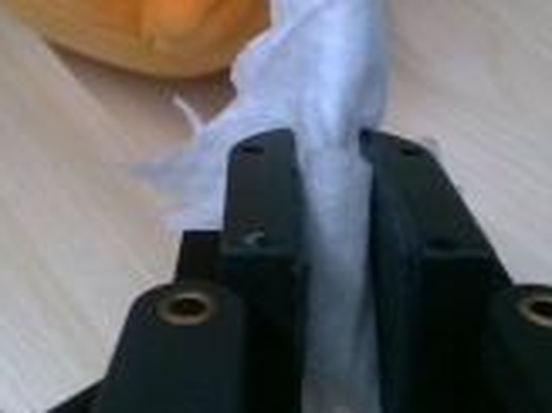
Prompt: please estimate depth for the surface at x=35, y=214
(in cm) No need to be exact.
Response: 21cm.

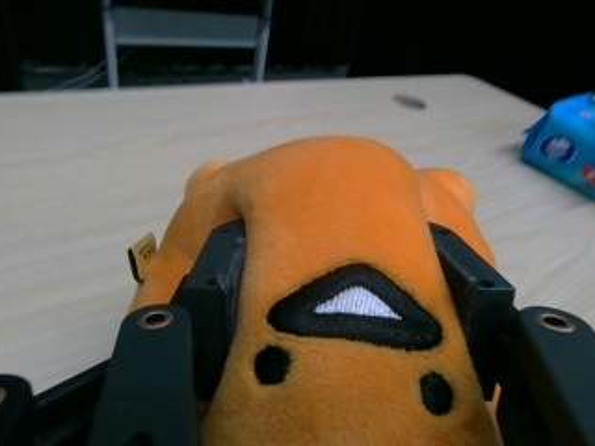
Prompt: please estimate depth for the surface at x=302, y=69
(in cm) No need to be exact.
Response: 264cm.

